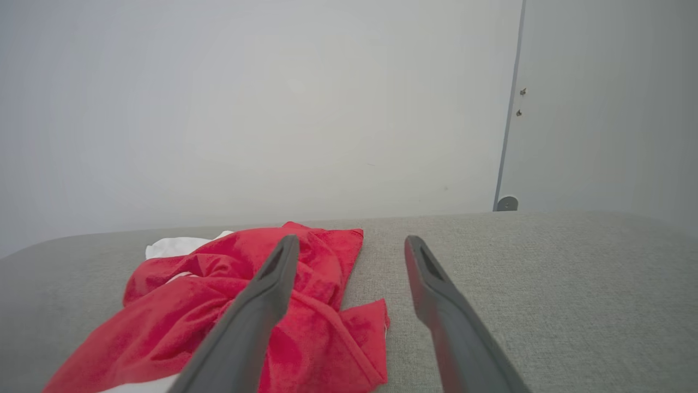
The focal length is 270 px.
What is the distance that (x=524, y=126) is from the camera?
491 mm

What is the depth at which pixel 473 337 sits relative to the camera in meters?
0.062

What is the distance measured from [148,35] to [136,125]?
6.91 inches

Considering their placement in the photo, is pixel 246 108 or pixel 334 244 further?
pixel 246 108

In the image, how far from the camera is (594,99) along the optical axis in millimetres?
462

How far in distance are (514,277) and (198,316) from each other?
0.853ft

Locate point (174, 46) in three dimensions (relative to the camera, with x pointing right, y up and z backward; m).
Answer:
(-0.302, 0.264, -0.461)

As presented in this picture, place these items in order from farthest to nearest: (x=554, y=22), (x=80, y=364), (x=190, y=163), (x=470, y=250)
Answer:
(x=190, y=163) → (x=554, y=22) → (x=470, y=250) → (x=80, y=364)

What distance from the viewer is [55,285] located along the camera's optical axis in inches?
12.70

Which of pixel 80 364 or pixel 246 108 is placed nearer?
pixel 80 364

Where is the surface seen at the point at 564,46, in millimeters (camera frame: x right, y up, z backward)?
(358, 248, -427)

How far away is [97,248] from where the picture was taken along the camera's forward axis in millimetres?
405

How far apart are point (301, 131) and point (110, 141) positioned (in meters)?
0.413

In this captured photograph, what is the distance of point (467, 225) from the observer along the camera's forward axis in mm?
326

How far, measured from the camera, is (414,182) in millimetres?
532

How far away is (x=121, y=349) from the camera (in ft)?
0.561

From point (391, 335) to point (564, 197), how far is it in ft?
1.803

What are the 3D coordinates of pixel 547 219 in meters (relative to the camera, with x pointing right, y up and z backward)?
(0.243, -0.028, -0.322)

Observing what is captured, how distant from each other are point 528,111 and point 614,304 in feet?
1.259

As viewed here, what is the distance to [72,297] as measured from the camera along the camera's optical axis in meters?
0.295

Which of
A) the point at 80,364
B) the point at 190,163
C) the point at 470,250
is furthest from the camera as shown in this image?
the point at 190,163

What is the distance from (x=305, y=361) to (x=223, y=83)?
1.599 feet

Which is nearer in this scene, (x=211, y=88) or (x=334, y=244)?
(x=334, y=244)
